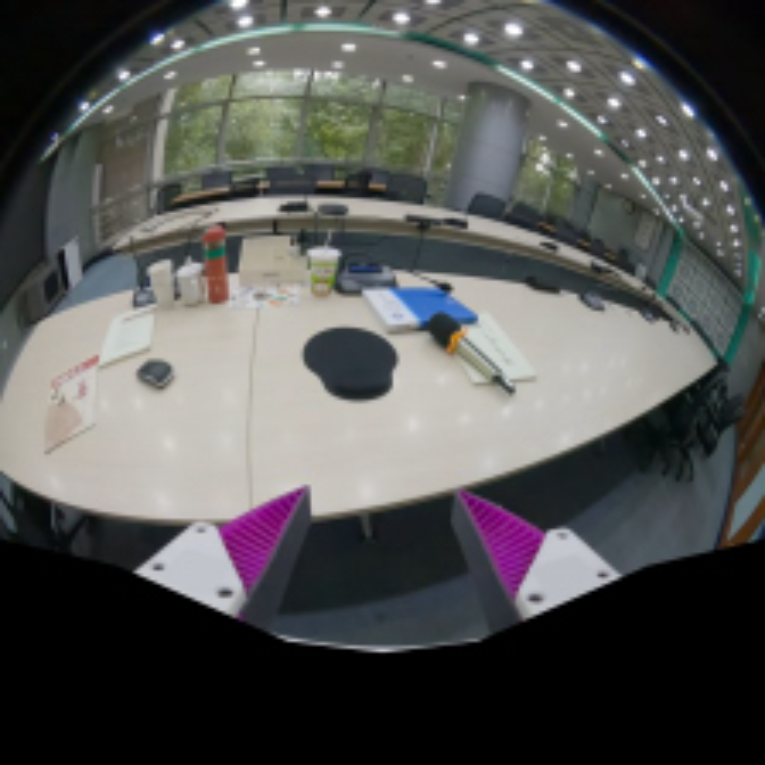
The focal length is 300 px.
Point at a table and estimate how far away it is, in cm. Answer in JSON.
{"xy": [240, 428], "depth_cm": 46.8}
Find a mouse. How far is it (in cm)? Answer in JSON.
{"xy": [155, 373], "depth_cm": 48.8}
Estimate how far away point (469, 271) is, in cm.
298.6
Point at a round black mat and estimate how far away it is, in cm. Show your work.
Location: (350, 360)
Opposite edges: (305, 363), (394, 363)
Span in the image = 394 - 305 = 89 px
True span: about 19.2 cm
Distance = focal length * true span / span in the image = 300 * 19.2 / 89 = 64.7 cm
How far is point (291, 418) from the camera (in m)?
0.507
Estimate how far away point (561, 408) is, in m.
0.641
